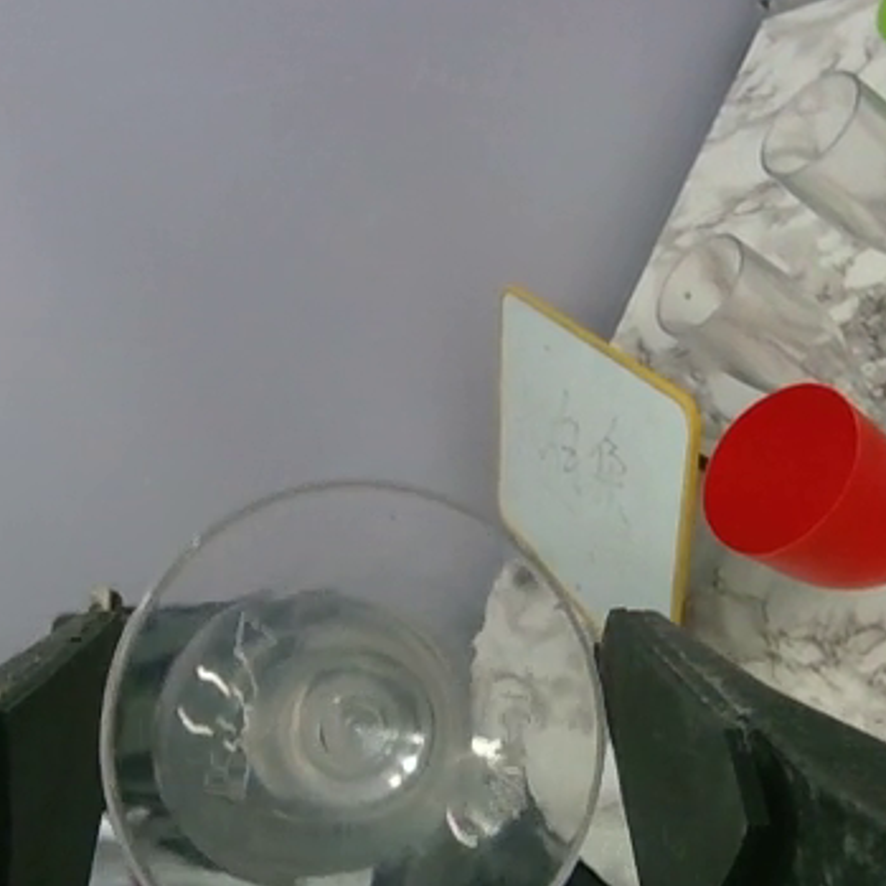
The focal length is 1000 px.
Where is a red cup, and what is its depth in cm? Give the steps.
Location: (816, 493)
Endpoints: (767, 561), (880, 431)
Apparent size = √((880 - 767)² + (561 - 431)²) = 172 px
True size ≈ 7.2 cm
Depth = focal length · true size / apparent size = 1000 · 7.2 / 172 = 41.9 cm
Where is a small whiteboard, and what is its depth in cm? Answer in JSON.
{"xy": [600, 435], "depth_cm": 66.5}
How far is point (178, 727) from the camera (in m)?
0.140
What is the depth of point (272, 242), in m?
0.811
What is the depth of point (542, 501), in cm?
78.4
